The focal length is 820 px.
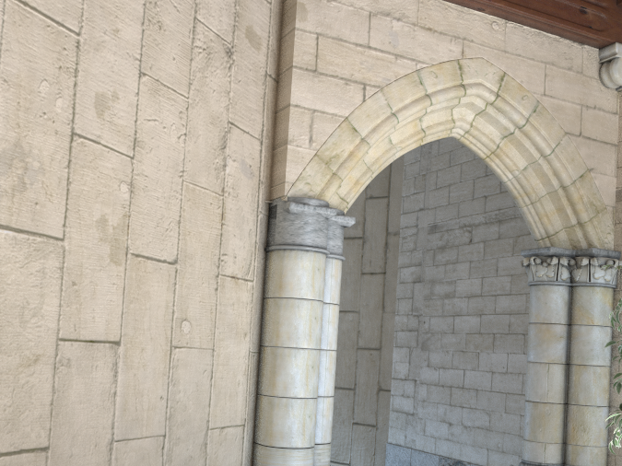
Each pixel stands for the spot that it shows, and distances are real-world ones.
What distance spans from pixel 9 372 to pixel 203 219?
1201 mm

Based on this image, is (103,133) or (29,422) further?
(103,133)

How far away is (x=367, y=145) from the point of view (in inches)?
162

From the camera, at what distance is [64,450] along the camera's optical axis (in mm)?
2700

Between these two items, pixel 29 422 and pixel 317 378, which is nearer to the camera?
pixel 29 422

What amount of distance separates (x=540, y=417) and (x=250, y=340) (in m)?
1.86

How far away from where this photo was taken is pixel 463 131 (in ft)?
15.1

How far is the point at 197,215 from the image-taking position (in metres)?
3.46

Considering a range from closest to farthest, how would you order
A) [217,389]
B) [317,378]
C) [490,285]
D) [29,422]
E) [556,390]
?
[29,422] → [217,389] → [317,378] → [556,390] → [490,285]

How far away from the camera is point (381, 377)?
6.97 m

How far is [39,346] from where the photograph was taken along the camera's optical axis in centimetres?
261

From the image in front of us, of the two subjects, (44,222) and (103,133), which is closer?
(44,222)

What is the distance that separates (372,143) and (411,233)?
2.86 metres

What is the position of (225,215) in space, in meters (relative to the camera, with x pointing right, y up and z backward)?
(-0.38, 0.07, -3.67)

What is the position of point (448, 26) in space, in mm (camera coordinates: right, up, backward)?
(732, 1094, -4401)

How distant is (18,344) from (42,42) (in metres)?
0.94

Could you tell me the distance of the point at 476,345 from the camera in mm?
5863

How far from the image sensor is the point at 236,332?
3.75 meters

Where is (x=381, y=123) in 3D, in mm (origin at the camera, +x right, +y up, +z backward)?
(356, 549, -4168)

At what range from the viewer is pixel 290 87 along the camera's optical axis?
3986 millimetres

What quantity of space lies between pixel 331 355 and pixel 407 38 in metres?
1.68

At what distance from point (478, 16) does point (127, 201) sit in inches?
94.4

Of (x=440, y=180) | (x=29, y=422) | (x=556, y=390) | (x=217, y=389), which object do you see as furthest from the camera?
(x=440, y=180)
